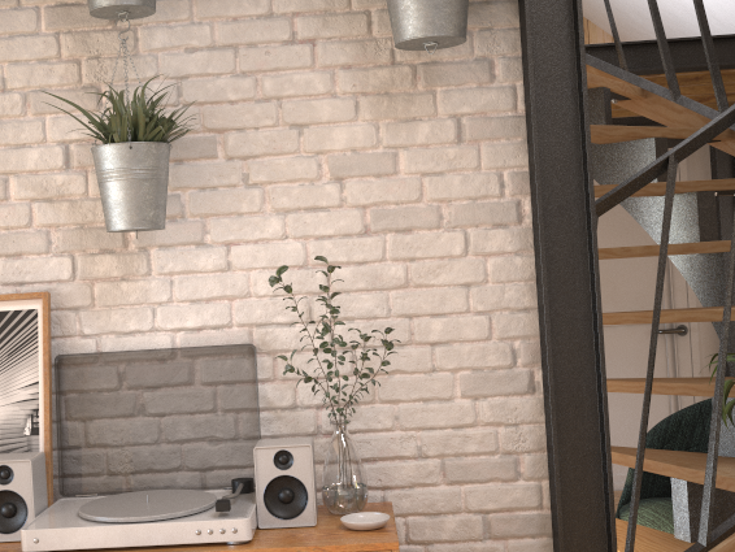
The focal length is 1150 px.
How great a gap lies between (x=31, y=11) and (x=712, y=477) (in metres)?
2.15

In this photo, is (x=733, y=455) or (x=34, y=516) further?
(x=733, y=455)

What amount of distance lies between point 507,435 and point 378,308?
17.8 inches

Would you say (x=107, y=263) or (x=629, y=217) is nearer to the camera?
(x=107, y=263)

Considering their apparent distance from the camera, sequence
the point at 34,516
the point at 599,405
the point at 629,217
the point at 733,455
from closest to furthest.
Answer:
the point at 34,516
the point at 599,405
the point at 733,455
the point at 629,217

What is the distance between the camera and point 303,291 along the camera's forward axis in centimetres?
291

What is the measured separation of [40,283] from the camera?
290cm

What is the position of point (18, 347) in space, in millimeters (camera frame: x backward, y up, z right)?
(-2843, -180, -876)

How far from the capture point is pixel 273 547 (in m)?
2.46

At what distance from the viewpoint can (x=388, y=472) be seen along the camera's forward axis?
9.56 feet

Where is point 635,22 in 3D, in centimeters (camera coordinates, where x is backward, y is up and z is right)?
(-712, 154, 163)

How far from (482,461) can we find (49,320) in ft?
3.75

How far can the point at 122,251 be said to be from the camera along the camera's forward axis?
114 inches

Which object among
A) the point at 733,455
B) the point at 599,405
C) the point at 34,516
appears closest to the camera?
the point at 34,516

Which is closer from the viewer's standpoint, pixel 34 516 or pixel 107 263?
pixel 34 516

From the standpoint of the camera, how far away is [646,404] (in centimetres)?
309

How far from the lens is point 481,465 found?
2.92m

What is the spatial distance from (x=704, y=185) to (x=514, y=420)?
1.79 meters

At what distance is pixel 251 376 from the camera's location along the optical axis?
9.50 ft

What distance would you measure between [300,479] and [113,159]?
859 millimetres

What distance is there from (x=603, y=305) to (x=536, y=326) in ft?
16.0

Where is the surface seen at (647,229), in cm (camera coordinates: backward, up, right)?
(-454, 18, 108)

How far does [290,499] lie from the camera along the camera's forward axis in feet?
8.69
